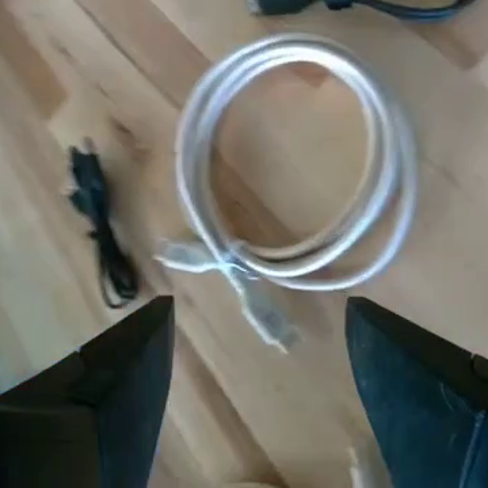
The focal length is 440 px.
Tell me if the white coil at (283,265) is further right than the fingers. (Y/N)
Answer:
Y
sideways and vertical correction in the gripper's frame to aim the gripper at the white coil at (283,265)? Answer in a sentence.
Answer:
The alignment correction needed for the white coil at (283,265) in gripper coordinates is 2.0 centimeters right and 3.7 centimeters down.
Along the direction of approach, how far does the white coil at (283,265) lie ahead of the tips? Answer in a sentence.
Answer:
The along-axis distance from the fingertips to the white coil at (283,265) works out to 13.0 centimeters.
